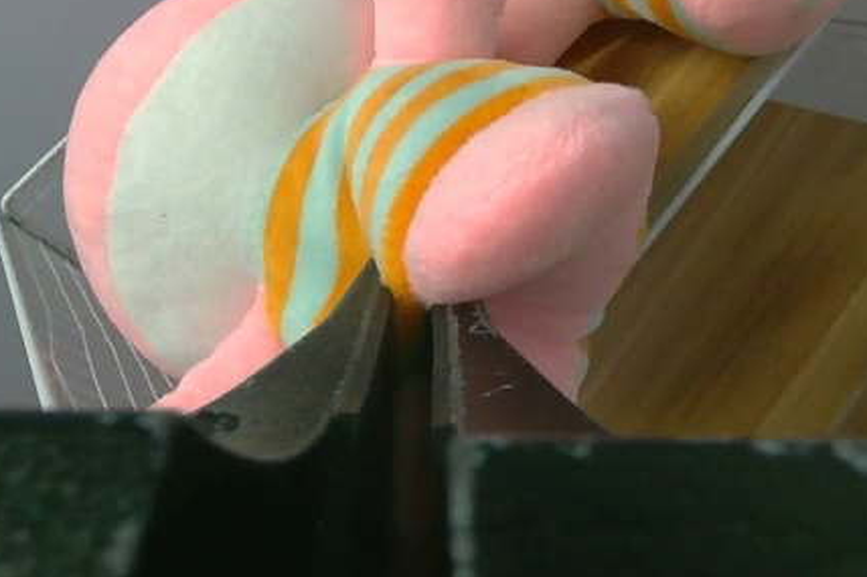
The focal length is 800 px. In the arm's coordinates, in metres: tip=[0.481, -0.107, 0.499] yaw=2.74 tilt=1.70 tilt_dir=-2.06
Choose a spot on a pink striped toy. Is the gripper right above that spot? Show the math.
Pink striped toy: pixel (317, 160)
Where the gripper would land: (423, 279)
Offset right in the picture ≈ -0.011 m
Offset up in the picture ≈ 0.018 m
Picture right, in the arm's axes = (cos(yaw), sin(yaw)) = (cos(2.74), sin(2.74)) = (-0.920, 0.391)
Picture up, in the arm's axes = (-sin(yaw), cos(yaw)) = (-0.391, -0.920)
Move = offset right · picture right + offset up · picture up = -0.011 · (-0.920, 0.391) + 0.018 · (-0.391, -0.920) = (0.003, -0.021) m
Target = tip + move = (0.481, -0.107) + (0.003, -0.021) = (0.484, -0.128) m
Length of the move = √(0.003² + (-0.021)²) = 0.021 m
Lined up (within 0.02 m)? 0.021 ≥ 0.02, so no
